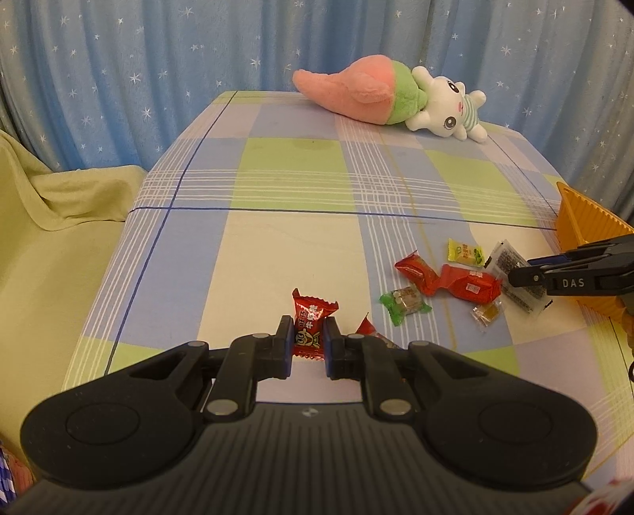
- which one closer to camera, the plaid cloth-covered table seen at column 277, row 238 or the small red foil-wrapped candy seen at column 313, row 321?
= small red foil-wrapped candy
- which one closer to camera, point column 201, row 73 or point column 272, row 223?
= point column 272, row 223
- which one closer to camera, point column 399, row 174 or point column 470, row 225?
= point column 470, row 225
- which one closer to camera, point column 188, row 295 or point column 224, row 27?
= point column 188, row 295
